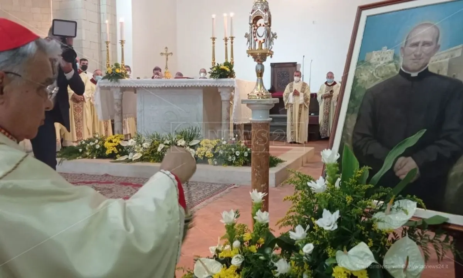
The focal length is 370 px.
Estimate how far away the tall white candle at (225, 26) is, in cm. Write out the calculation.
Edges: (225, 13), (225, 37)
Real span ≈ 31.4 cm
Apparent span = 37 - 13 = 24 px
Depth = focal length * real span / apparent span = 370 * 31.4 / 24 = 484.1 cm
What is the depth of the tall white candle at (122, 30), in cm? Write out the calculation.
Edges: (121, 17), (122, 40)
Real span ≈ 22.6 cm
Apparent span = sqrt((122 - 121)^2 + (40 - 17)^2) = 23 px
Depth = focal length * real span / apparent span = 370 * 22.6 / 23 = 363.6 cm
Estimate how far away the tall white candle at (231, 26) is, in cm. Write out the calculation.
Edges: (231, 12), (231, 36)
Real span ≈ 32.2 cm
Apparent span = 36 - 12 = 24 px
Depth = focal length * real span / apparent span = 370 * 32.2 / 24 = 496.4 cm
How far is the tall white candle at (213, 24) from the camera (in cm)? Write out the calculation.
Edges: (213, 14), (213, 37)
Real span ≈ 32.3 cm
Apparent span = 37 - 14 = 23 px
Depth = focal length * real span / apparent span = 370 * 32.3 / 23 = 519.6 cm
